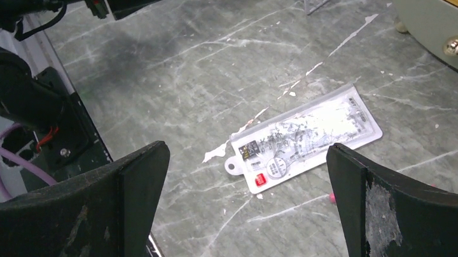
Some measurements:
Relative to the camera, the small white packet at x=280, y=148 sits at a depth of 35 cm.
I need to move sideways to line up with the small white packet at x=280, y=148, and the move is 3 cm right.
